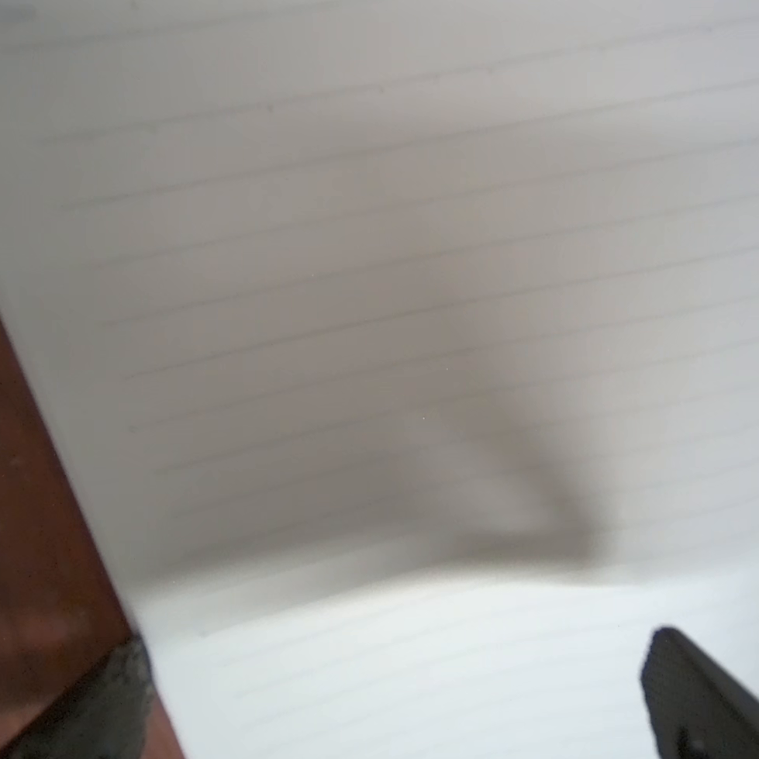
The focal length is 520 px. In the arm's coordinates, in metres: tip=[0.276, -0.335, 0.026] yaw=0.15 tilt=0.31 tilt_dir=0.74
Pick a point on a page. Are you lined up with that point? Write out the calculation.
Page: pixel (408, 169)
Where the gripper would land: (395, 600)
Gap right in the picture ≈ 0.001 m
Gap up in the picture ≈ 0.077 m
Picture right, in the arm's axes = (cos(yaw), sin(yaw)) = (cos(0.15), sin(0.15)) = (0.989, 0.149)
Picture up, in the arm's axes = (-sin(yaw), cos(yaw)) = (-0.149, 0.989)
Move = gap right × picture right + gap up × picture up = 0.001 × (0.989, 0.149) + 0.077 × (-0.149, 0.989) = (-0.010, 0.076) m
New position = tip + move = (0.276, -0.335) + (-0.010, 0.076) = (0.266, -0.259) m
Distance to move = √((-0.010)² + 0.076²) = 0.077 m
Lined up (within 0.02 m)? 0.077 ≥ 0.02, so no
